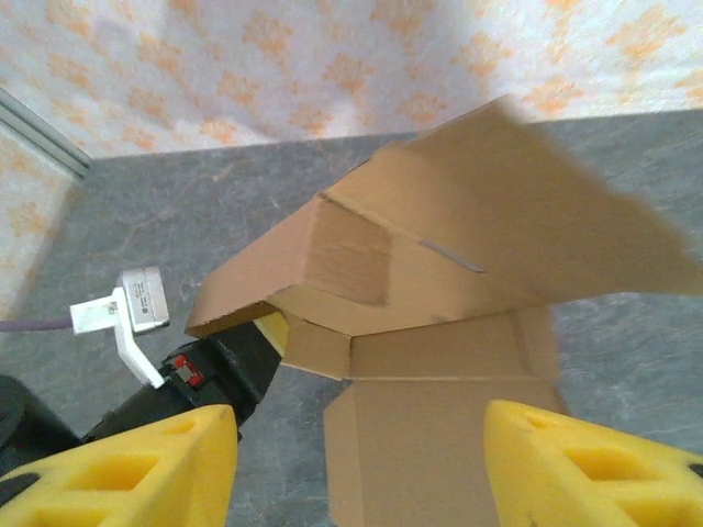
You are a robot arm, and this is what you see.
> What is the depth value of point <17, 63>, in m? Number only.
0.539
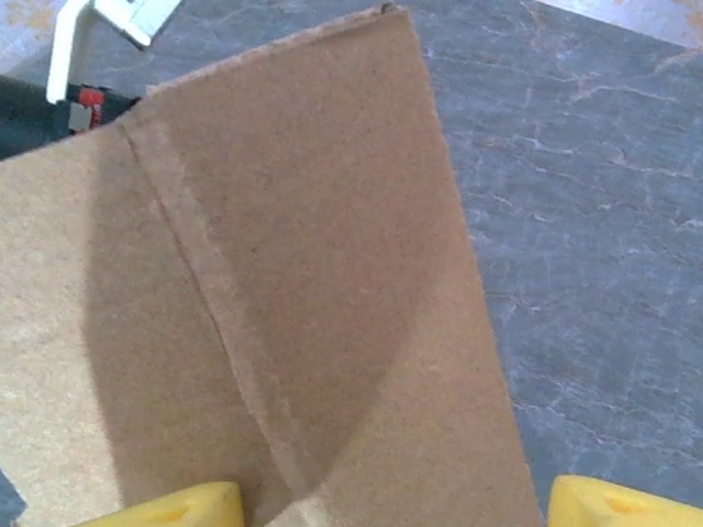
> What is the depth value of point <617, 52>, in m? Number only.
0.458
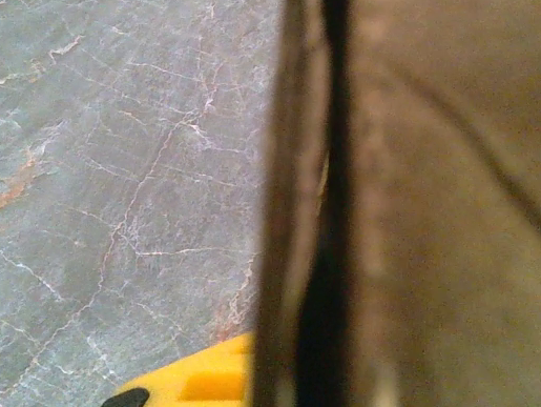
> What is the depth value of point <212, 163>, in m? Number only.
0.164
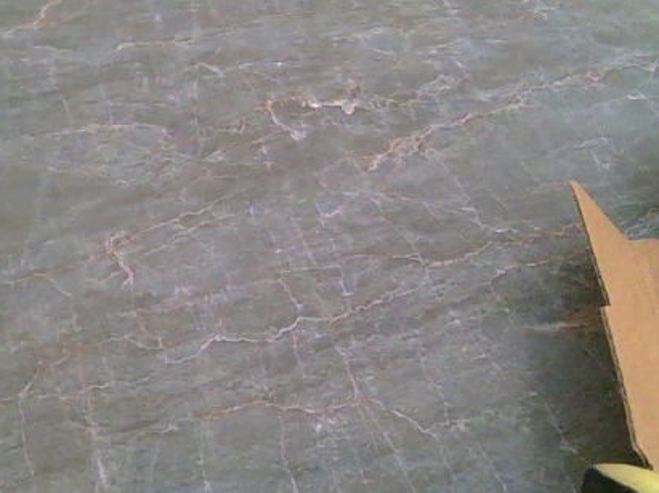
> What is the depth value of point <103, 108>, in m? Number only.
0.255
